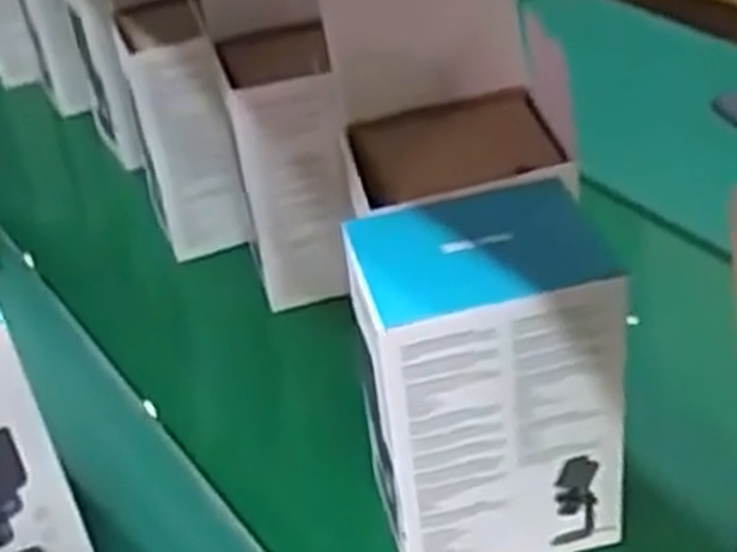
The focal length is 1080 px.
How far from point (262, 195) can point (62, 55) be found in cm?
44.1

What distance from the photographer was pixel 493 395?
658mm

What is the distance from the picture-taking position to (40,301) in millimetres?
1034

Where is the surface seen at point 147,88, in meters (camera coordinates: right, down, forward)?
(-0.201, -0.171, 0.974)

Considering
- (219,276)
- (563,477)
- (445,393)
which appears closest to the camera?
(445,393)

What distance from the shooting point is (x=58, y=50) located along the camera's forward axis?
4.130ft

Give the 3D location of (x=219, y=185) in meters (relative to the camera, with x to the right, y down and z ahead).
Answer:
(-0.143, -0.087, 1.039)

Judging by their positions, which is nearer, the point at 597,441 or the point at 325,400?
the point at 597,441

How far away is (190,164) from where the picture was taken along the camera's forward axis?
1027 mm

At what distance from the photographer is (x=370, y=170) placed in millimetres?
794

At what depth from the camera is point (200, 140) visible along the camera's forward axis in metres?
1.01

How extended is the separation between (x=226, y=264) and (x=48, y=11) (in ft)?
1.27

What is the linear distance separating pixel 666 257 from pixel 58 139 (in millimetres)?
832

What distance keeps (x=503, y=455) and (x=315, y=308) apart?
13.52 inches

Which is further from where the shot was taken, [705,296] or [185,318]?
[185,318]

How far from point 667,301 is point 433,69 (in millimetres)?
324

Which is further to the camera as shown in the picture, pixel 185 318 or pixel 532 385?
pixel 185 318

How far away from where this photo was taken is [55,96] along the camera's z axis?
4.463 ft

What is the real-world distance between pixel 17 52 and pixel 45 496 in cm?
82.4

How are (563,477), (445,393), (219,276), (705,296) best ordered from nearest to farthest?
(445,393)
(563,477)
(705,296)
(219,276)

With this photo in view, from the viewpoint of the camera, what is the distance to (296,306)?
39.45 inches

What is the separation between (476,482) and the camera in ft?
2.30

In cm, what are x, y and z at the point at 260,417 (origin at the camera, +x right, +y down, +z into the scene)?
(-10.2, 13.3, 103.4)
